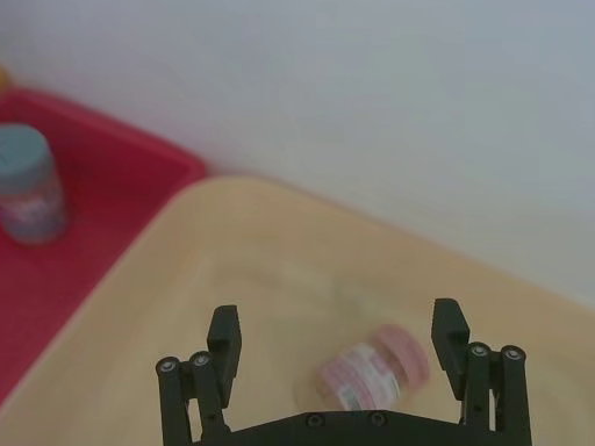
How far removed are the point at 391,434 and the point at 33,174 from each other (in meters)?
0.293

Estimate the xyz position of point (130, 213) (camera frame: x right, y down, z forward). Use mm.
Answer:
(-137, -8, 382)

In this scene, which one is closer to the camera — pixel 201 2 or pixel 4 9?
pixel 201 2

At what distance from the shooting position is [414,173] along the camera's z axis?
287 mm

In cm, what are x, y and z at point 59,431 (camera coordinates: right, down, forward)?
(-13.5, 11.9, 26.2)

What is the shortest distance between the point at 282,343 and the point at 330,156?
14.1cm

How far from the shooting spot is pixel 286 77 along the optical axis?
0.282 meters

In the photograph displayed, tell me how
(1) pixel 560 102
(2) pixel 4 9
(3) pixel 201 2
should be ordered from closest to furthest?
(1) pixel 560 102 → (3) pixel 201 2 → (2) pixel 4 9

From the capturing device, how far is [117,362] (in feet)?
0.989

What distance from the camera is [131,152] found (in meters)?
0.358

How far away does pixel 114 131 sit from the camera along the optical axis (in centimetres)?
35.5

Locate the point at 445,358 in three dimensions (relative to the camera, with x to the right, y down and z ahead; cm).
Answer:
(5.2, 4.7, 15.6)

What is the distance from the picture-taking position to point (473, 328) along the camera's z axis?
336 mm

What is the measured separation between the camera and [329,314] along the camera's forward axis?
1.169ft

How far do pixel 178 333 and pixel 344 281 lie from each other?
0.132 meters

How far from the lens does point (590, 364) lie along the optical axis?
0.307m

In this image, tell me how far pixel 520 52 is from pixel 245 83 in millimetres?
164

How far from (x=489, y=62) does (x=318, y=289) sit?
212 mm

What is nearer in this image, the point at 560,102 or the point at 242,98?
the point at 560,102

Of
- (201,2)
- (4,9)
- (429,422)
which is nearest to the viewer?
(429,422)

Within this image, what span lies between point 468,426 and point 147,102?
32.2 cm

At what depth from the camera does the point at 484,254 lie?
30.1 centimetres

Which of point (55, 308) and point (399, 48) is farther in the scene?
point (55, 308)
